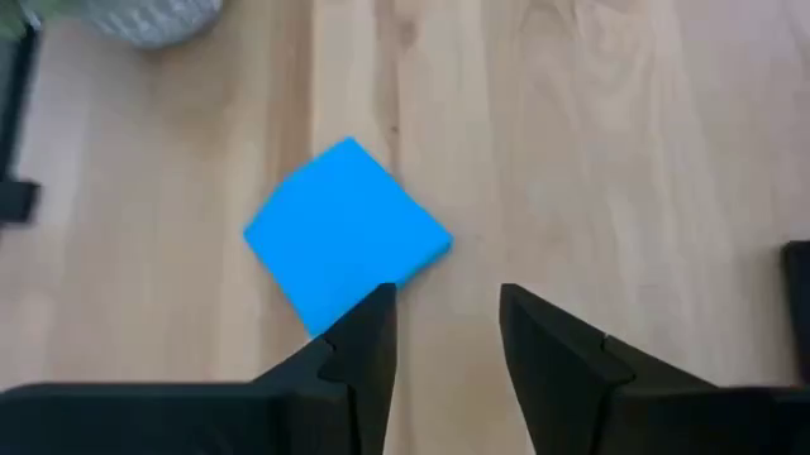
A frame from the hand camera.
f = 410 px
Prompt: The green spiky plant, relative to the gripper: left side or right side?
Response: Left.

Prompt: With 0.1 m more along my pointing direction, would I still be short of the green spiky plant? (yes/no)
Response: Yes.

